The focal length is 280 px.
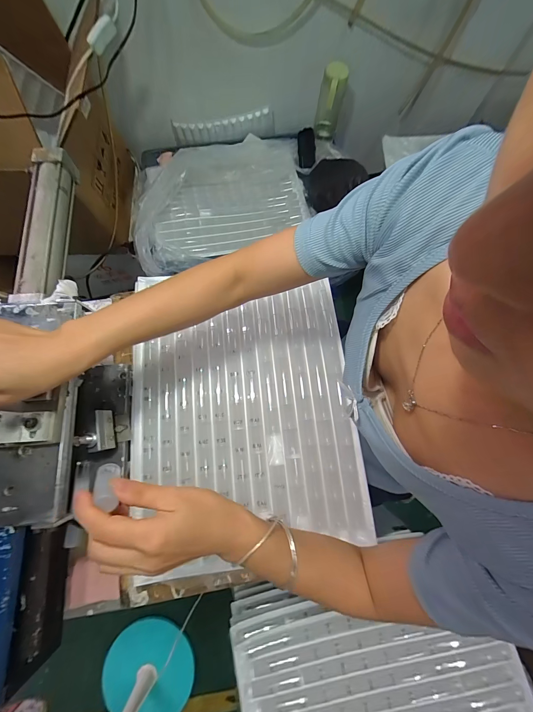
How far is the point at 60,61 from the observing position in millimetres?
714

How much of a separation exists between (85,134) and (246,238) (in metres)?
0.49

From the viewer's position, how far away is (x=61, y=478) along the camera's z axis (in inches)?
12.00

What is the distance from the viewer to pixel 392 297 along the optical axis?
0.23 meters

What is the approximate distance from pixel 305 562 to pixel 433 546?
0.389 ft

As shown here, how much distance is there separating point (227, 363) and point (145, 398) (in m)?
0.14

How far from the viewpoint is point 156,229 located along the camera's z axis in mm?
766

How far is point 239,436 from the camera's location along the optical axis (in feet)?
1.39

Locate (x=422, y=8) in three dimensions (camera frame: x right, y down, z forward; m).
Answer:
(0.393, -0.871, 0.698)

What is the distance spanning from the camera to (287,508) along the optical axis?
1.310 feet

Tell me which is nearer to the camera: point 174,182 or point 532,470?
point 532,470

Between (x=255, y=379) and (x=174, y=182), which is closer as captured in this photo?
(x=255, y=379)

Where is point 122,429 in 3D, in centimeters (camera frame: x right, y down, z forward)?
(-21.6, 11.0, 41.6)

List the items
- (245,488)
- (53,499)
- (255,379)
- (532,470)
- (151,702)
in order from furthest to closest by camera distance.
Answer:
(151,702)
(255,379)
(245,488)
(53,499)
(532,470)

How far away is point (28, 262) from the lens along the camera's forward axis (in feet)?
1.35

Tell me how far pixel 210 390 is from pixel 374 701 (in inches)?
22.18

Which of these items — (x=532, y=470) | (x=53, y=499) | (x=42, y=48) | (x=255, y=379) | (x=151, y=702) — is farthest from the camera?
(x=151, y=702)

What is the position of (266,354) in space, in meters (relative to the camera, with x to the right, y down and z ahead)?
(0.000, -0.003, 0.454)

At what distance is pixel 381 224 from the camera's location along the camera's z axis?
0.741 ft

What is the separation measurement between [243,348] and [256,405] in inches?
3.76

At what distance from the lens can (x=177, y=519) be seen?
218 mm

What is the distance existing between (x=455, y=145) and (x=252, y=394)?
0.36 meters

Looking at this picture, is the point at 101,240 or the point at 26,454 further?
the point at 101,240
